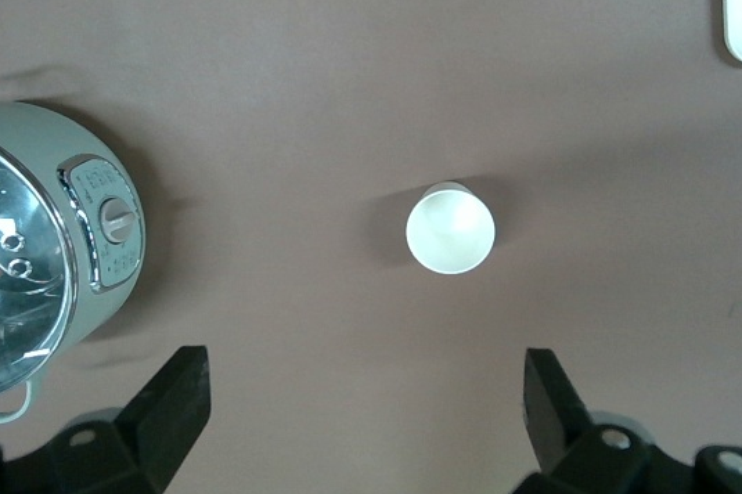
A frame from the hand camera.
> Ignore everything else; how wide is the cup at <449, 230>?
~8.0 cm
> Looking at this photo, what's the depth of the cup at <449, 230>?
~50.7 cm
